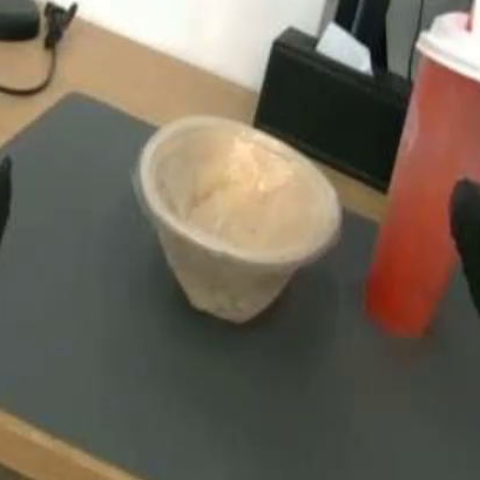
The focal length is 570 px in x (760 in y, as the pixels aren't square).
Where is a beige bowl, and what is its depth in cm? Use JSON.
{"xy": [237, 221], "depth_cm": 48.4}
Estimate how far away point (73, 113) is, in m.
0.623
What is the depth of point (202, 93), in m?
0.820
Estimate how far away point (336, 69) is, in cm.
71.4
